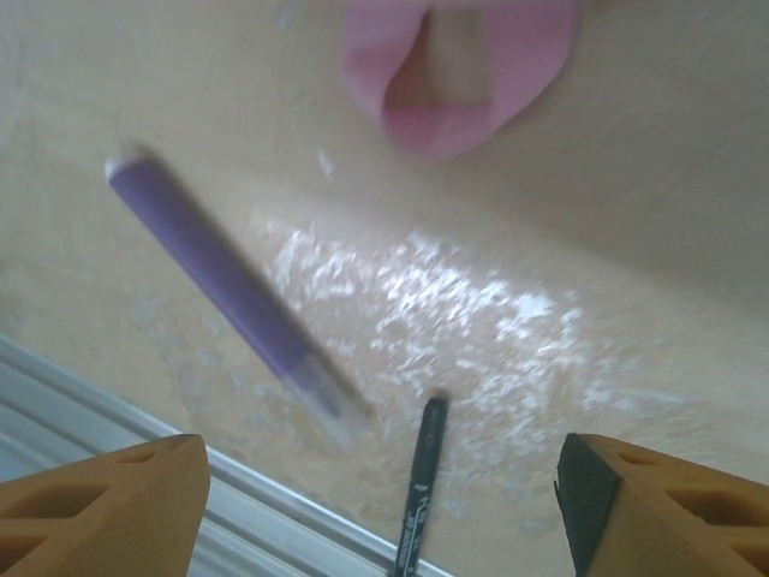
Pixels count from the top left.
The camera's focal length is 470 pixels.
Compared with the jaws, the purple pen at pixel (222, 290) is off to the left.
According to the wrist camera, the black pen at pixel (419, 493) sits relative to the claw's center line at 3 inches down.
The metal rail is positioned to the gripper's left.
To be level with the black pen at pixel (419, 493), the gripper must still advance 2 inches.
